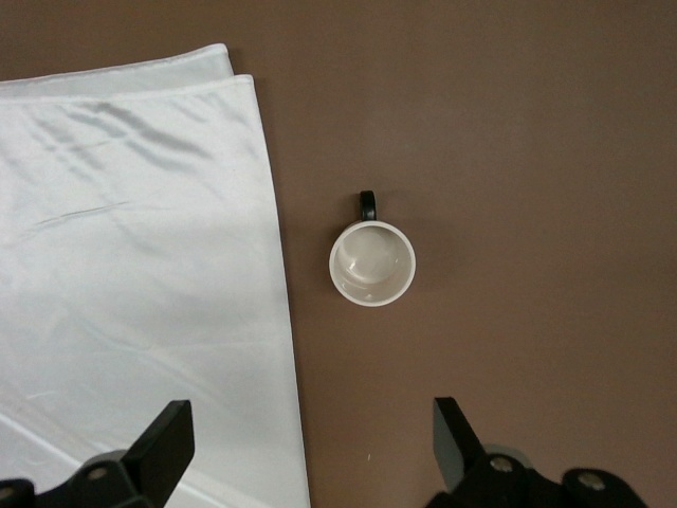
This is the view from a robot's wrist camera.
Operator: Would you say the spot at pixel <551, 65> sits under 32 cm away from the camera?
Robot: No
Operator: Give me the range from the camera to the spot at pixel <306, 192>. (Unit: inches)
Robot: 20.5
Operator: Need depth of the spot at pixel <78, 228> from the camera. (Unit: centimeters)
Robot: 53.5
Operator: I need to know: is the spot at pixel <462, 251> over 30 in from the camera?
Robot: No
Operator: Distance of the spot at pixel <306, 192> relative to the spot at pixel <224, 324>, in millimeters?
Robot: 210
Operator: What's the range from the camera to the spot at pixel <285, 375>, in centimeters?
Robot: 56.5
